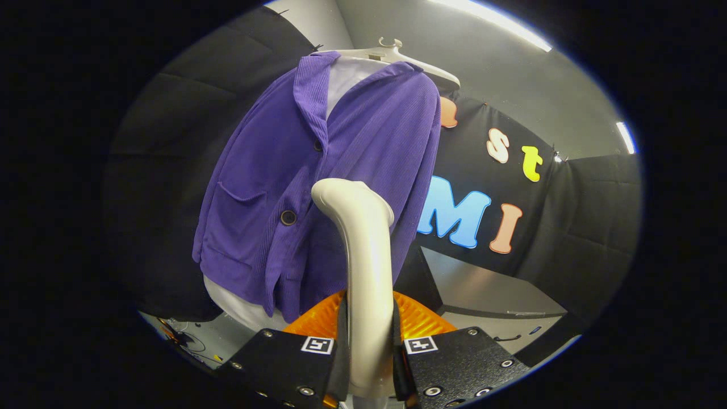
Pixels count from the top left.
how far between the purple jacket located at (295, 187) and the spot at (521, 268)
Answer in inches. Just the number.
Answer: 45.9
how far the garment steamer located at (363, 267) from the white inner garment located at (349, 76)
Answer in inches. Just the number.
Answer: 13.6
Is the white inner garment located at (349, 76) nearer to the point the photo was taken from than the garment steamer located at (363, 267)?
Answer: No.
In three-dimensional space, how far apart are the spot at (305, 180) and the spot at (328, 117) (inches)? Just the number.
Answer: 4.7
